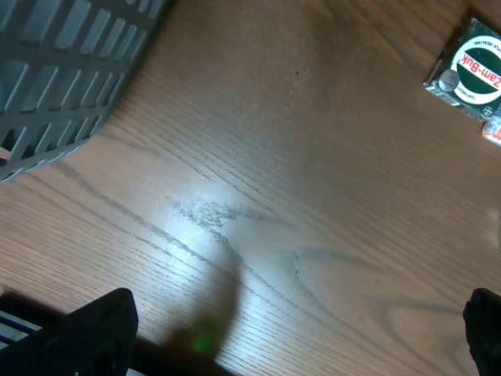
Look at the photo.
* **up/down move to align with the green Zam-Buk box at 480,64 (tool frame):** 4.1 centimeters up
* **distance camera to the barcode at 432,88:** 30.3 centimeters
* **the barcode at 432,88 left-right offset from the fingertips:** 12.0 centimeters right
* **fingertip plane to the green Zam-Buk box:** 23.4 centimeters
* **the green Zam-Buk box horizontal side vs hand:** right
